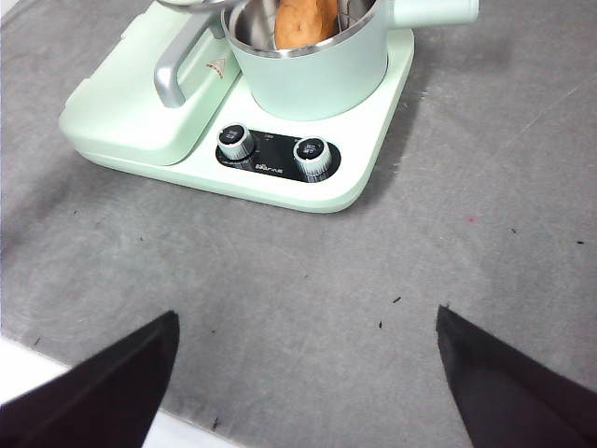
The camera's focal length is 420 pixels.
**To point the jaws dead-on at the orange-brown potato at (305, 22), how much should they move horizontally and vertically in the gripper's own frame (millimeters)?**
1 mm to the left; 103 mm up.

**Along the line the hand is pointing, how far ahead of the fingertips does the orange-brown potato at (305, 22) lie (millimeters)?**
About 329 mm.

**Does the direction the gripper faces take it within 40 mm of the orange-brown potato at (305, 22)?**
No.

